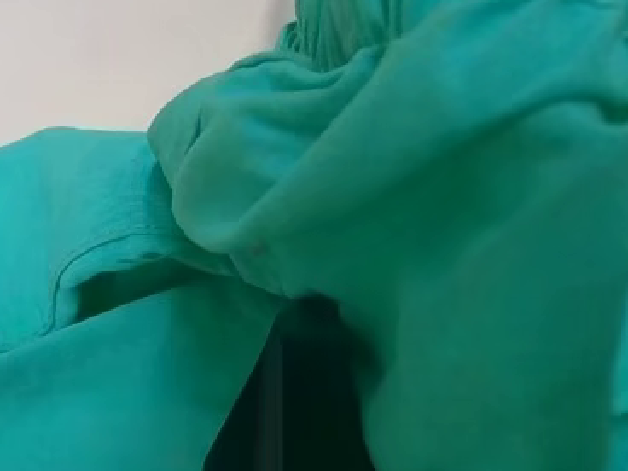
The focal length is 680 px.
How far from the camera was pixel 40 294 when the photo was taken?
0.106 metres

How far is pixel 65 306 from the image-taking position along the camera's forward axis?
0.104 metres

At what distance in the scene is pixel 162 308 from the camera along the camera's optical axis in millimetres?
106

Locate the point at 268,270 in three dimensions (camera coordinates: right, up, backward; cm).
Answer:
(-0.5, -0.4, -8.0)

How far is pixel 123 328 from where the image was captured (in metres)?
0.105

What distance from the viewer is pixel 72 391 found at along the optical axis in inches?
4.05

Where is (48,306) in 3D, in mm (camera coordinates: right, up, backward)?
(-42, -11, -105)

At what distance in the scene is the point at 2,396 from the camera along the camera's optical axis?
10.3 cm

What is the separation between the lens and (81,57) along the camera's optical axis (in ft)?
0.886

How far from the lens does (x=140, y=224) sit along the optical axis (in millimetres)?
100

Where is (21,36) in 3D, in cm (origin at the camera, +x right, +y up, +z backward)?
(-12.3, 8.4, -28.0)

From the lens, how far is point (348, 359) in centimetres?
7.1
